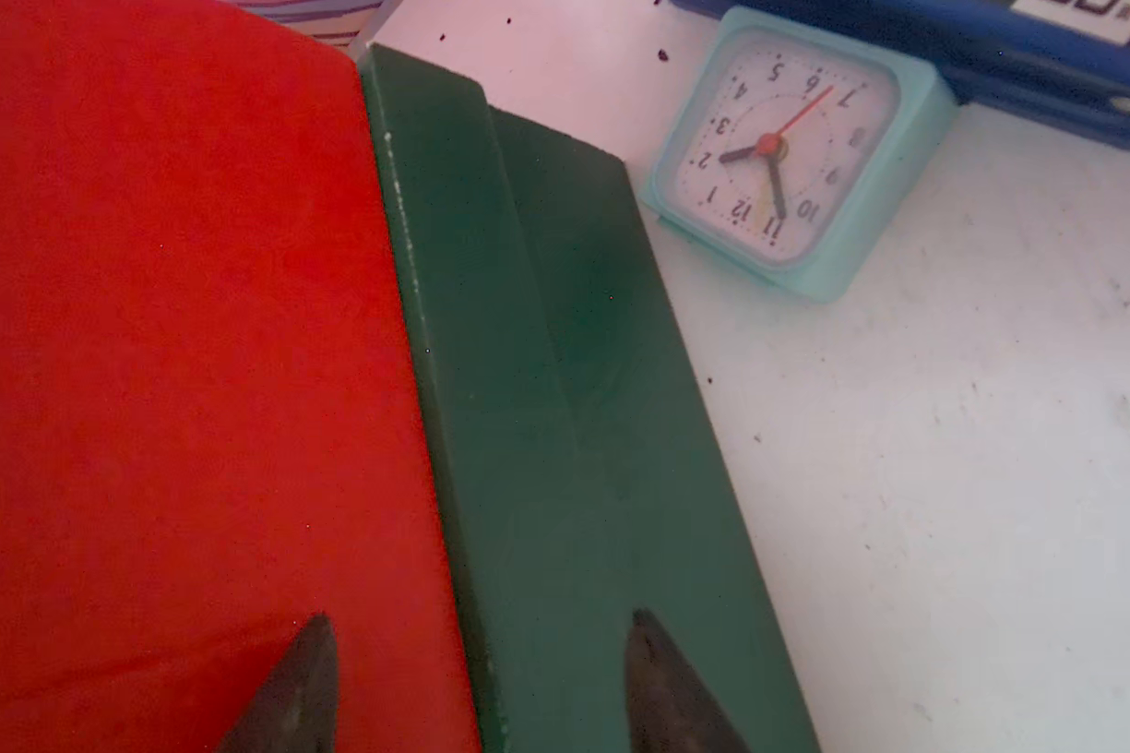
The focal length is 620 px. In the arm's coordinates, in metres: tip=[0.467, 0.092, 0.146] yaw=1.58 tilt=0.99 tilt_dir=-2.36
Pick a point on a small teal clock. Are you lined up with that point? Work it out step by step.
Small teal clock: at (812, 124)
Going straight down, the gripper lands at: (808, 541)
Error right in the image ≈ 0.021 m
Error up in the image ≈ 0.105 m
Image right, in the arm's axes = (cos(yaw), sin(yaw)) = (cos(1.58), sin(1.58)) = (-0.009, 1.000)
Image up, in the arm's axes = (-sin(yaw), cos(yaw)) = (-1.000, -0.009)
Move = error right · image right + error up · image up = 0.021 · (-0.009, 1.000) + 0.105 · (-1.000, -0.009) = (-0.105, 0.020) m
Target = tip + move = (0.467, 0.092) + (-0.105, 0.020) = (0.362, 0.112) m
Distance to move = √((-0.105)² + 0.020²) = 0.107 m
Lined up (within 0.02 m)? 0.107 ≥ 0.02, so no
